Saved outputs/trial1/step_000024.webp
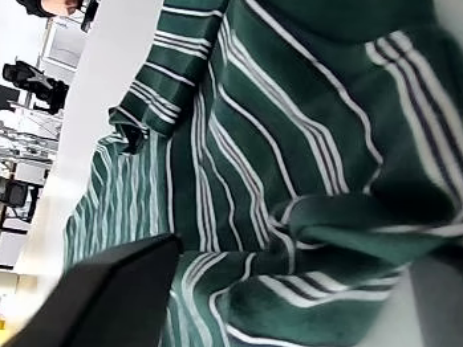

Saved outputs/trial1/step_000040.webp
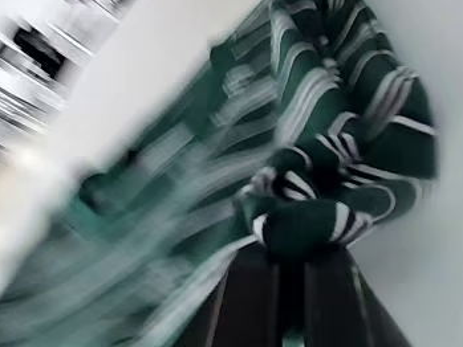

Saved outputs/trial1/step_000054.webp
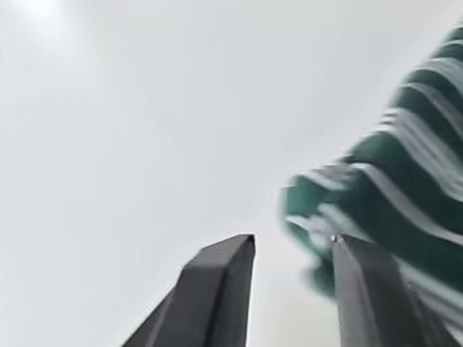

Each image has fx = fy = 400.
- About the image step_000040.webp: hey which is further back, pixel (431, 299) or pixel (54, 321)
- pixel (54, 321)
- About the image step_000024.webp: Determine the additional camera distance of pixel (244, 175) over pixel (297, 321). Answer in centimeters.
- around 6.3cm
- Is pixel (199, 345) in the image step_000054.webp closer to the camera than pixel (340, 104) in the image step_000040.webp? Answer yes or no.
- yes
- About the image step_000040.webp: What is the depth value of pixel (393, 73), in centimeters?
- around 14.7cm
